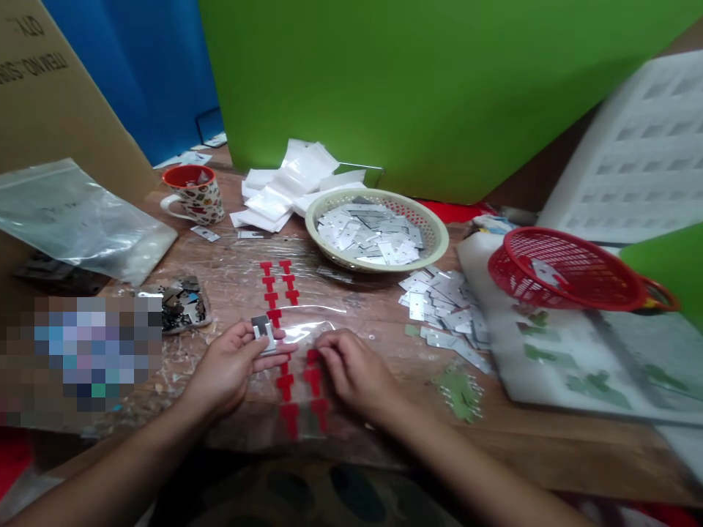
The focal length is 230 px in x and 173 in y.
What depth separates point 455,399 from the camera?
0.336 meters

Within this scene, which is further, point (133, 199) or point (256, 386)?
point (133, 199)

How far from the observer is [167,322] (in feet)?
0.853

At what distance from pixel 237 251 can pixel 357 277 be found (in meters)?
0.226

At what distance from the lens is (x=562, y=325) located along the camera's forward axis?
1.275ft

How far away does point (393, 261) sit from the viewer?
393mm

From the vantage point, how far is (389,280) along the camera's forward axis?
0.429 metres

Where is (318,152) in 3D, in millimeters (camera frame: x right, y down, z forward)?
(-69, -306, 470)

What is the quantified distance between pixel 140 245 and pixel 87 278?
0.093m

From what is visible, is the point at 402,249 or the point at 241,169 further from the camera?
the point at 241,169

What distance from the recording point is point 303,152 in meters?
0.456

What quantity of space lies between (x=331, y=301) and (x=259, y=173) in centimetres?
37.8

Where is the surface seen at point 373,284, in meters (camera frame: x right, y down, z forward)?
(0.035, 0.049, 0.418)

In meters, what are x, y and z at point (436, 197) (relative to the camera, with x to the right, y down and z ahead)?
(0.191, -0.207, 0.598)

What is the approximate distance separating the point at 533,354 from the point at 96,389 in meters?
0.547

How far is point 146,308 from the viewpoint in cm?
24.7

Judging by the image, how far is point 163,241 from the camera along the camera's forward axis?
0.339m

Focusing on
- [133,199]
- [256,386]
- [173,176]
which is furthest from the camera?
[133,199]

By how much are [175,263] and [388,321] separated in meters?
0.374

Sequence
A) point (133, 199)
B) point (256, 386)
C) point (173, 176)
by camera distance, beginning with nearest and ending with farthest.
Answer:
point (256, 386), point (173, 176), point (133, 199)

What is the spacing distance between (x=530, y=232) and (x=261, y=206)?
0.439 m

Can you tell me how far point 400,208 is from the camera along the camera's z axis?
0.474 meters

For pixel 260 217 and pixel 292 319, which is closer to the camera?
pixel 292 319
